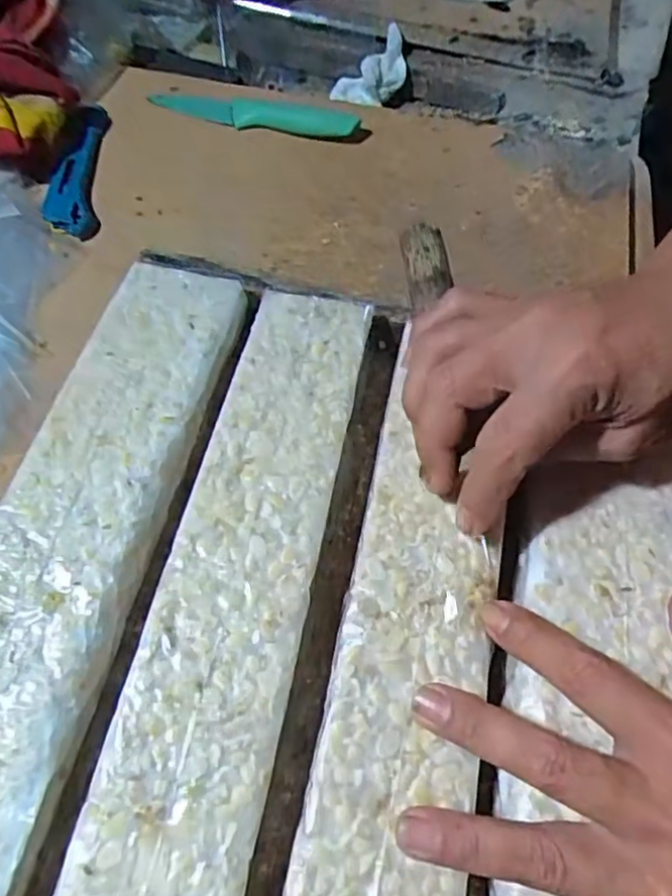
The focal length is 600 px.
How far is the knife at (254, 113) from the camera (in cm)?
47.9
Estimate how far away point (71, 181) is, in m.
0.440
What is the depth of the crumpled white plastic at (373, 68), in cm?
53.1
